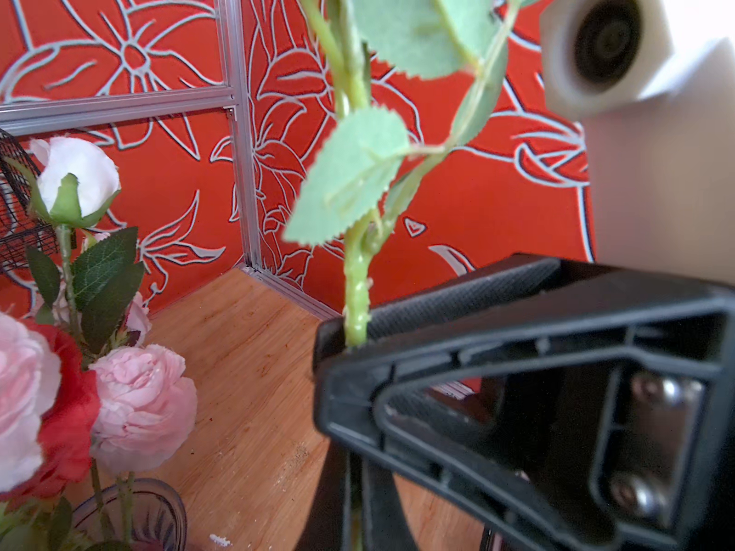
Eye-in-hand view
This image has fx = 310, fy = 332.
(1) Tell me the distance from the viewpoint to the spot at [454, 495]. Answer in millimetres. Answer in JSON.
Solution: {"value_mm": 70}
(2) In terms of distance to the camera, which is greater: the spot at [654, 112] or the spot at [229, 260]? Answer in JSON.
Solution: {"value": "spot at [229, 260]"}
(3) Which sits further from the lens, the spot at [92, 32] or the spot at [108, 449]? Answer in JSON.
Solution: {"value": "spot at [92, 32]"}
